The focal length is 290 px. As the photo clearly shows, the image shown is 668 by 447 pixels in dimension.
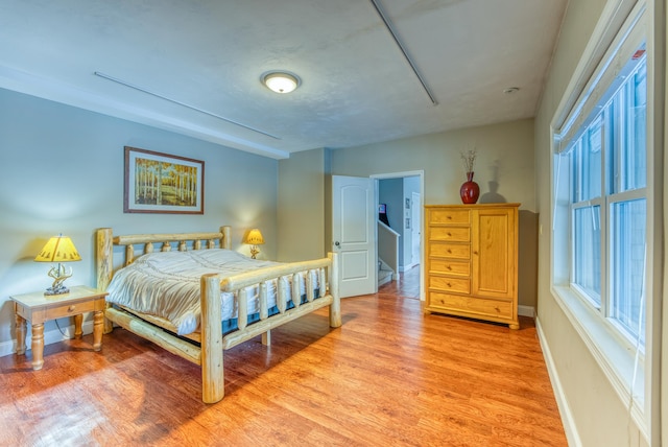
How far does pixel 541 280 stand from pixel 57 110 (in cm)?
508

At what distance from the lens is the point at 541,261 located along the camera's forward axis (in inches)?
117

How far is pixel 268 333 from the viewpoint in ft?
9.29

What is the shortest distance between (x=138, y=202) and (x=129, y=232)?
1.20 ft

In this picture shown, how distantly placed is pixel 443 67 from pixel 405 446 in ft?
8.67

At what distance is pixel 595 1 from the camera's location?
3.99ft

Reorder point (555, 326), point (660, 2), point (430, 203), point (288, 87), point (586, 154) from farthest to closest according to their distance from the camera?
point (430, 203) > point (288, 87) > point (555, 326) > point (586, 154) > point (660, 2)

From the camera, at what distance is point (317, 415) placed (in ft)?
5.97

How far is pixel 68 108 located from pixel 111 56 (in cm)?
120

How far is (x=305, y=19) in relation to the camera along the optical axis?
1831 mm

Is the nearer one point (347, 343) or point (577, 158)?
point (577, 158)

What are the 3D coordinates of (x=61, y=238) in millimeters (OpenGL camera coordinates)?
(-2432, -135, -2615)

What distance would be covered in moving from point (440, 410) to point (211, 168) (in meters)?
3.97

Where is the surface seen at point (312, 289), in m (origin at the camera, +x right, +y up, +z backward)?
(-0.22, -0.68, -3.03)

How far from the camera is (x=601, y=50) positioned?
1.20 meters

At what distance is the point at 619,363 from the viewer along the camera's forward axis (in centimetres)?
98

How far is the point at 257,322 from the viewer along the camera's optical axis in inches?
96.4

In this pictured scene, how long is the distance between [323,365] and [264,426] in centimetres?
78

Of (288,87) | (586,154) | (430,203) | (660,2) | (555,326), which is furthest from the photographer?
(430,203)

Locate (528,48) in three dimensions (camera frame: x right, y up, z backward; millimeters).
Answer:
(1409, 1266, -2125)

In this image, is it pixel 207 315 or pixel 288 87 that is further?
pixel 288 87

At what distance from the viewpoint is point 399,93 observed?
2869 mm

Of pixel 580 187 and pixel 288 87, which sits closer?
pixel 580 187
